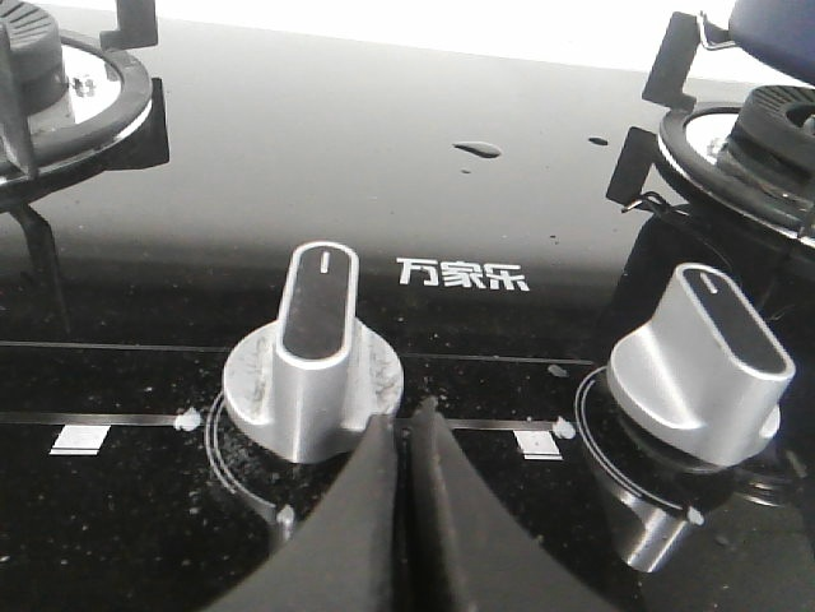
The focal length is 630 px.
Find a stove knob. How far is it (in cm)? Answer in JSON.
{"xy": [701, 376], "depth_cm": 15.3}
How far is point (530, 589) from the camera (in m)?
0.064
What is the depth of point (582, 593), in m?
0.065
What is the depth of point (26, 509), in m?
0.134
